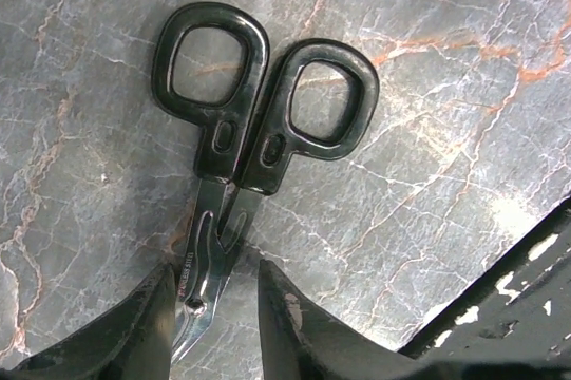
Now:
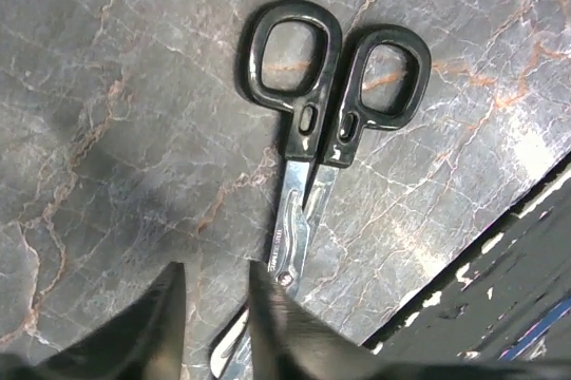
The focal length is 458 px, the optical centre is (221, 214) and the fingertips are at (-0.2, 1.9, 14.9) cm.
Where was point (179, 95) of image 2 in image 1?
[130, 107]
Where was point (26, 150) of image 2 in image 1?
out of view
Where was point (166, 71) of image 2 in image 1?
[112, 84]
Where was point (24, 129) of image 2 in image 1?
out of view
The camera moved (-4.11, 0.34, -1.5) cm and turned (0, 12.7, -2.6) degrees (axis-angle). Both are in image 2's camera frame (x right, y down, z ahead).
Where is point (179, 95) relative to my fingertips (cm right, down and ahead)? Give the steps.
In image 1: (130, 107)
Lens distortion: small
Without the rotation = (130, 107) rotated by (0, -12.7, 2.6) degrees = (23, 93)
Parallax in x = 23 - 179 = -156 px
Pixels from centre = 23 - 221 = -198 px
Depth = (focal length * move right - pixels from centre * move ahead) / parallax = (458 * (-4.11) - (-198) * (-1.5)) / (-156) = (-1882.38 - 297) / (-156) = -2179.38 / (-156) = 14.0 cm
Right of the camera = (x - centre x) * depth / focal length = (179 - 221) * 14.0 / 458 = -1.3 cm
Down from the camera = (y - centre y) * depth / focal length = (95 - 214) * 14.0 / 458 = -3.6 cm
From the fingertips = (right, down, depth) - fingertips = (-1.3, -3.6, 14.0) - (-0.2, 1.9, 14.9) = (-1.1, -5.5, -0.9) cm
Between the fingers? no
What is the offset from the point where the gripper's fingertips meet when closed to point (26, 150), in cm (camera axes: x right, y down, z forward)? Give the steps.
In image 1: out of view, so can't triangulate
Estimated depth: about 13.4 cm
Right of the camera = (x - centre x) * depth / focal length = (26 - 221) * 13.4 / 458 = -5.7 cm
Down from the camera = (y - centre y) * depth / focal length = (150 - 214) * 13.4 / 458 = -1.9 cm
From the fingertips = (right, down, depth) - fingertips = (-5.7, -1.9, 13.4) - (-0.2, 1.9, 14.9) = (-5.5, -3.8, -1.5) cm
Between the fingers? no
